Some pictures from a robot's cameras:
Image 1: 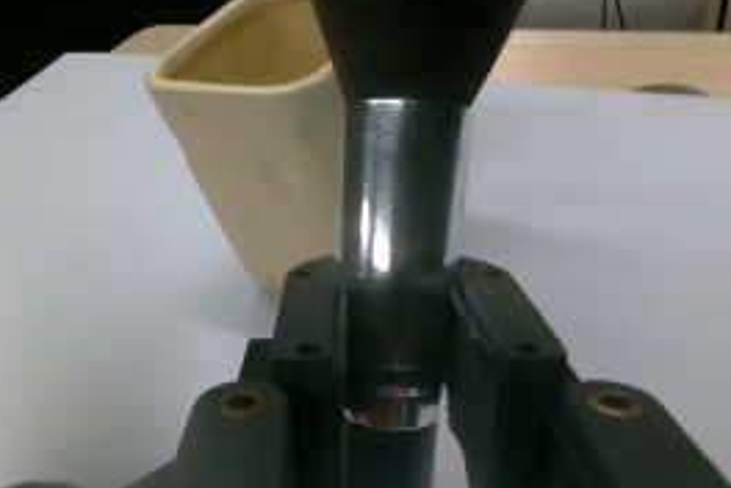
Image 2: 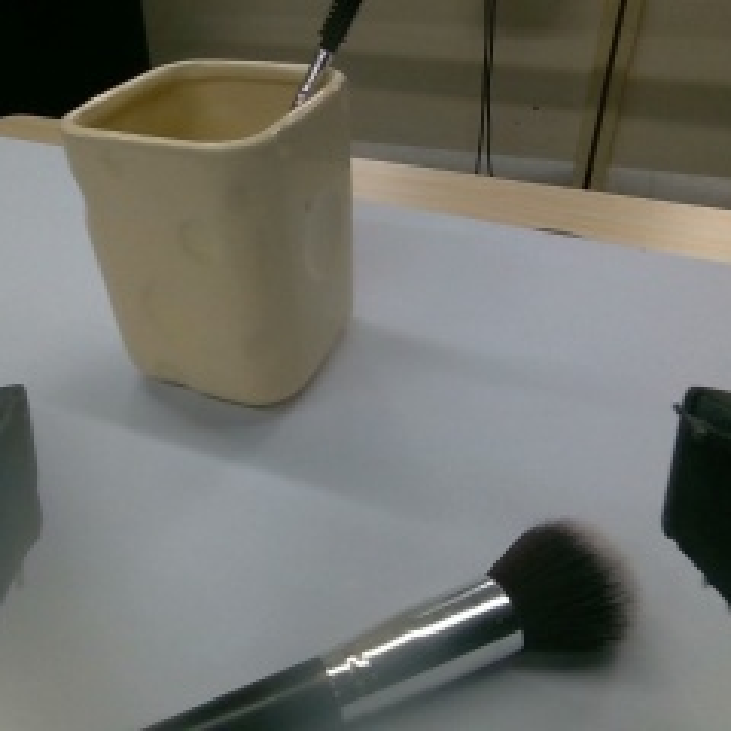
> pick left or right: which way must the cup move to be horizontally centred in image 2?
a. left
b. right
b.
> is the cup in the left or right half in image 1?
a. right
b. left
b.
